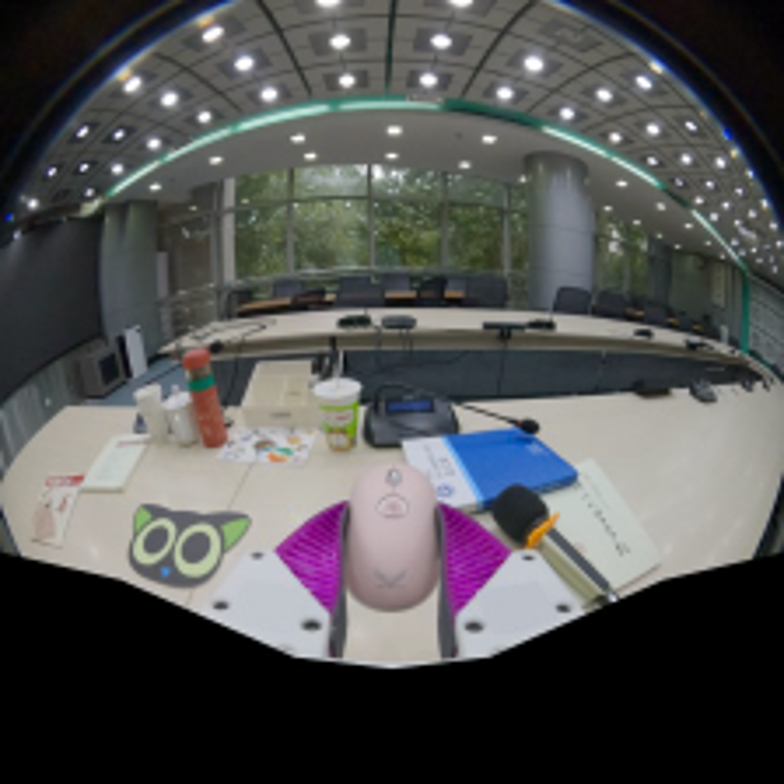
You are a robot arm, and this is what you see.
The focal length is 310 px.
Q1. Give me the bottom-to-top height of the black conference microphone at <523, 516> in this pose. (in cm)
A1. 8 cm

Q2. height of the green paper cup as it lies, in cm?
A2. 14 cm

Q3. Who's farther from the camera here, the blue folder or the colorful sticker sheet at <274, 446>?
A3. The colorful sticker sheet

